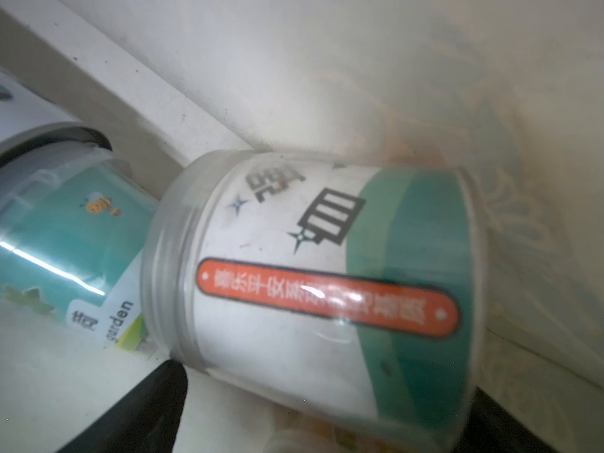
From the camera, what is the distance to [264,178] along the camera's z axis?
0.078 metres

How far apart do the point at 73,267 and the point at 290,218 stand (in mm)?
70

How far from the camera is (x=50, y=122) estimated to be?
3.21 inches

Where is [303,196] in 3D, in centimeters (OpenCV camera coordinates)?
(0.0, -0.8, 7.2)

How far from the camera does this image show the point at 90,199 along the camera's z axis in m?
0.085

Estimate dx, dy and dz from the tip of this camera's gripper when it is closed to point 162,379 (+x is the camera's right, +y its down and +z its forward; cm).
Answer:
(-4.6, -0.4, -1.3)

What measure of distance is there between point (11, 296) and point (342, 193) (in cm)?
10.6

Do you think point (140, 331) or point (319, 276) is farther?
point (140, 331)

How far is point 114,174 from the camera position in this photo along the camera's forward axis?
9.4 cm

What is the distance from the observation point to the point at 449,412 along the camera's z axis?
0.060m

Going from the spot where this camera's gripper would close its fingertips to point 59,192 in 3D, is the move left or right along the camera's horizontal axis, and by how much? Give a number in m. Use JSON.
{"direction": "left", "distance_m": 0.078}

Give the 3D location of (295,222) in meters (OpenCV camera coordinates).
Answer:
(-0.002, -0.001, 0.069)

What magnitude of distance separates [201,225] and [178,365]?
5.1 centimetres

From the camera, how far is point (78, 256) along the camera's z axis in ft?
0.262

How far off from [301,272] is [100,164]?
83 millimetres

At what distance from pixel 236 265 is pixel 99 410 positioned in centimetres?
10.9

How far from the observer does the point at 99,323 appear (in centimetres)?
8.4

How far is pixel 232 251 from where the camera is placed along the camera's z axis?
0.071 m

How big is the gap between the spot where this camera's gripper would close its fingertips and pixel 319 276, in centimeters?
5.0

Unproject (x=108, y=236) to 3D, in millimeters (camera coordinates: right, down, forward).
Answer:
(-65, 3, 85)

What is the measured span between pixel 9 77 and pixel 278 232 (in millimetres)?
97

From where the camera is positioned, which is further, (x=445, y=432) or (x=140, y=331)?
(x=140, y=331)

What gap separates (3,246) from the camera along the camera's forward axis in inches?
2.87

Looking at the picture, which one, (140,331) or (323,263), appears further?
(140,331)
